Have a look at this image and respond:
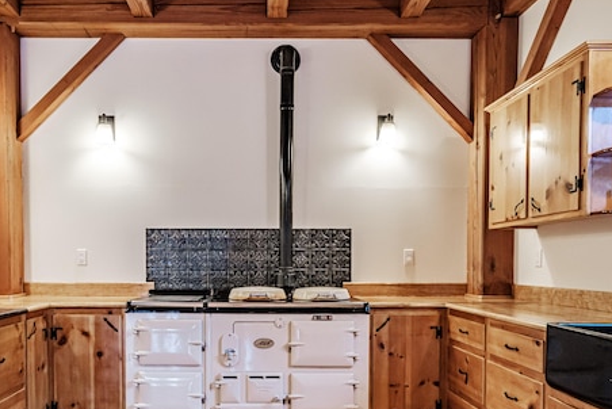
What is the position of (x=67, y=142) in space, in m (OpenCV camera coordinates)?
(-1.71, -0.44, 3.06)

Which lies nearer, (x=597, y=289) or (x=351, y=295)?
(x=597, y=289)

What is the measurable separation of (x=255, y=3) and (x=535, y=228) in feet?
7.46

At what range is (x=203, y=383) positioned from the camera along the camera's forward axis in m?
2.53

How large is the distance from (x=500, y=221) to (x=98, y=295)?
267 centimetres

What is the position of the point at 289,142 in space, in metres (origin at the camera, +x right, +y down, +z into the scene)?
(-0.13, -0.42, 3.09)

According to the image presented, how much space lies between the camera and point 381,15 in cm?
313

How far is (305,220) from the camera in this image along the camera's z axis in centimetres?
323

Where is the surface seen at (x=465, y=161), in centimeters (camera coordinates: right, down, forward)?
(112, -30, 336)

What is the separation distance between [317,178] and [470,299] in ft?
4.27

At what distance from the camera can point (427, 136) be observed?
132 inches

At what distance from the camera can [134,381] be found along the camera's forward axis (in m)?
2.49

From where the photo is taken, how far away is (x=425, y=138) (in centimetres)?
335

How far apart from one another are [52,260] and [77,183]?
1.90 feet

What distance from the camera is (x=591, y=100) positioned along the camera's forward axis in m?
2.08

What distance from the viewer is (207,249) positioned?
3111 mm

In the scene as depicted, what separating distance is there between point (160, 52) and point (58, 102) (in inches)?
31.4

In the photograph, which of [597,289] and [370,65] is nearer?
[597,289]

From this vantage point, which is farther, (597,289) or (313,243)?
(313,243)

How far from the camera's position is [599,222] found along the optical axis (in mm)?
2392

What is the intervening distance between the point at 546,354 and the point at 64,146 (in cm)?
311
